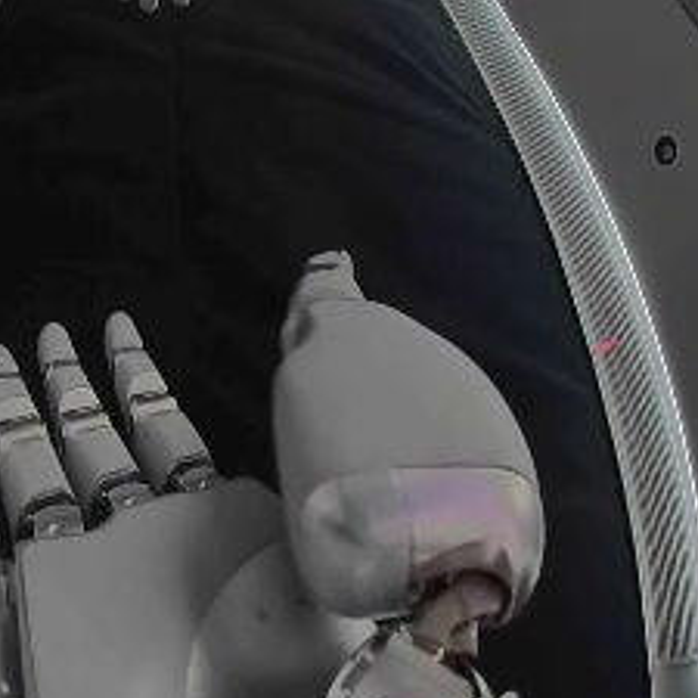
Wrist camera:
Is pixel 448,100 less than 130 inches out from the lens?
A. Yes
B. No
A.
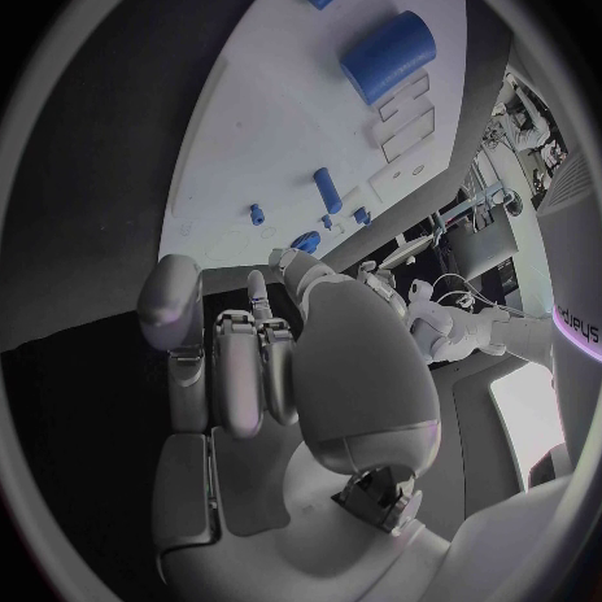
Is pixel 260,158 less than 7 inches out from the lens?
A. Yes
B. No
A.
